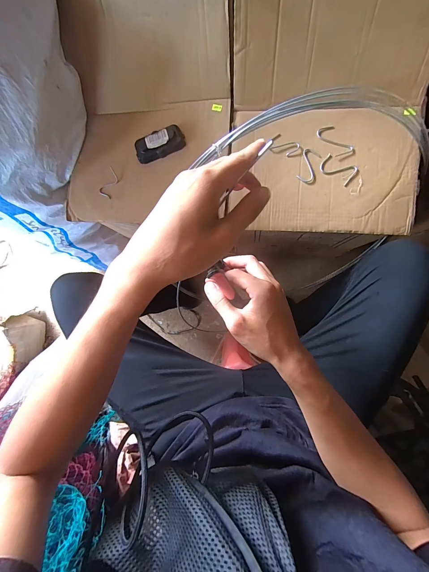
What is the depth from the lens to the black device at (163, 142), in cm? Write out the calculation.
Edges: (136, 154), (184, 136)
Physical size across the view ≈ 11.2 cm
Size in pixels = √((184 - 136)² + (154 - 136)²) = 51 px
Focal length ≈ 260 px
Distance = focal length · physical size / size in pixels = 260 · 11.2 / 51 = 57.1 cm
